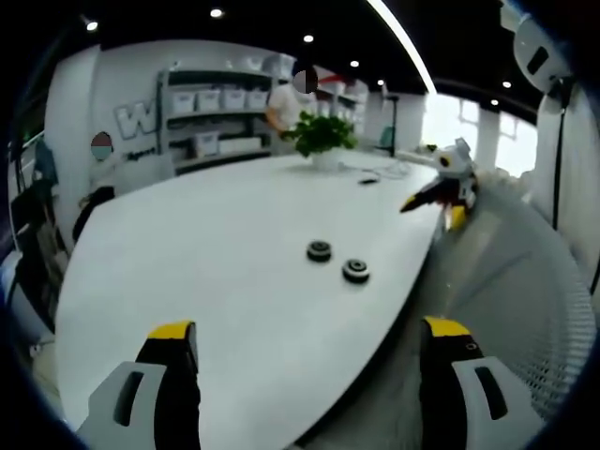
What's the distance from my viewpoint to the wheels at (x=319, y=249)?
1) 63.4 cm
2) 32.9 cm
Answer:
2
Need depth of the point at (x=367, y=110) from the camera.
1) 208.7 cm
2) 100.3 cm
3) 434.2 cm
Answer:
3
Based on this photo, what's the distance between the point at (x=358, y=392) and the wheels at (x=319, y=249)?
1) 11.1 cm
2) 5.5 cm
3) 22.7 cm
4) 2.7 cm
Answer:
3
